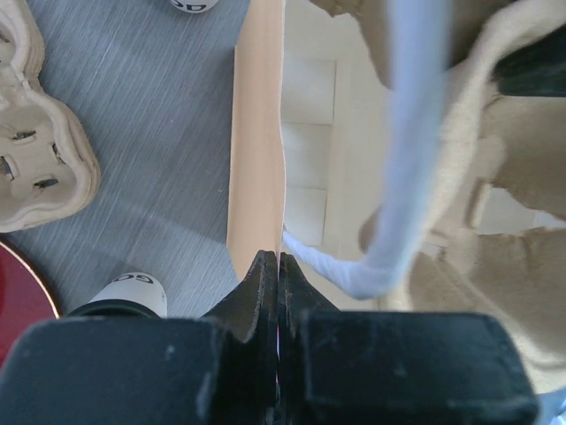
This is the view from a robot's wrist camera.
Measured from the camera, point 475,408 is 29 mm away.
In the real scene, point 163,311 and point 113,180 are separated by 141 mm, point to point.
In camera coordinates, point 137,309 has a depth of 268 mm.
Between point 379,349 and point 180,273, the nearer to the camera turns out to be point 379,349.
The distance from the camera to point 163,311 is 319 mm.
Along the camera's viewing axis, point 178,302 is 387 mm out.
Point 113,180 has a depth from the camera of 349 mm.
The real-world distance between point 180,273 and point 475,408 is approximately 379 mm.
